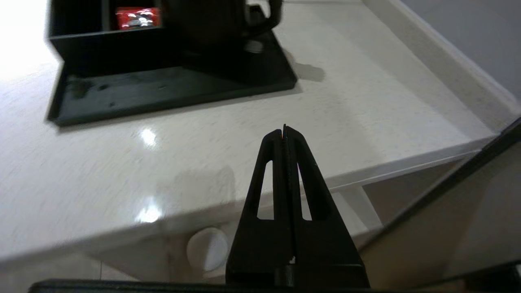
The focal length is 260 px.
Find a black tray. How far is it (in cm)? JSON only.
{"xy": [162, 92], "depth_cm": 38.5}
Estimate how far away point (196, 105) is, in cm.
37.8
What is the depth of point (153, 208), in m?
0.285
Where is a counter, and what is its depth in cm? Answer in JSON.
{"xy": [203, 155], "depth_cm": 32.8}
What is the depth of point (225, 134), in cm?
34.9
